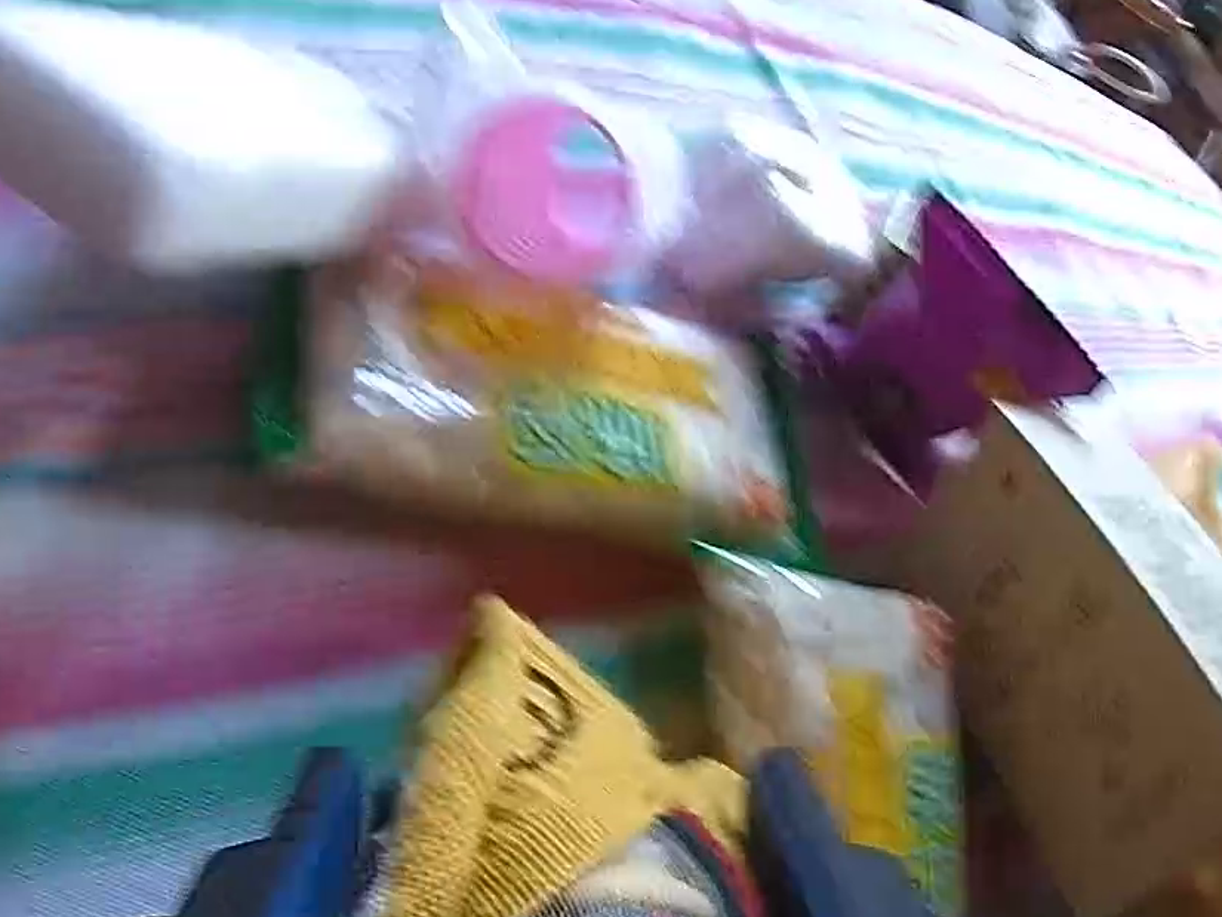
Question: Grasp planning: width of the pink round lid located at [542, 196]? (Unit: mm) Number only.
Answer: 31

